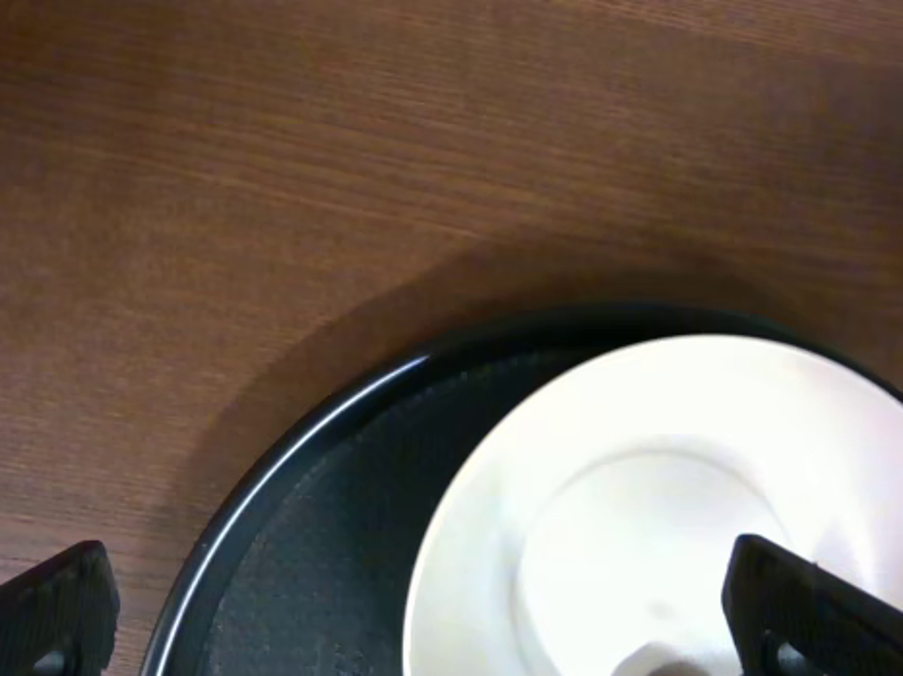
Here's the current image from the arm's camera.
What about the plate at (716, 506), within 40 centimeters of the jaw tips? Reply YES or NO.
YES
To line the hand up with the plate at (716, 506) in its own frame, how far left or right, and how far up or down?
right: 11.8 centimeters and down: 9.6 centimeters
